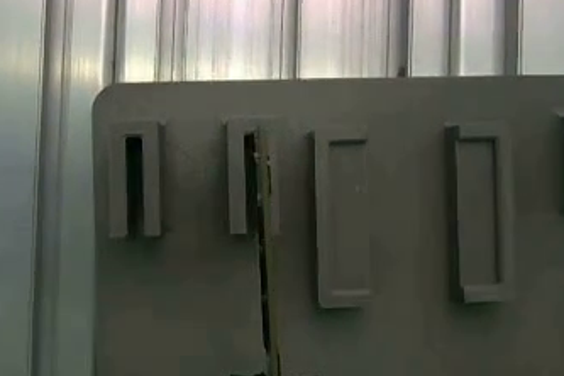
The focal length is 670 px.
the narrow slotted block at (476, 148) grip opening - 20 millimeters.
the narrow slotted block at (476, 148) overall length - 58 millimeters.
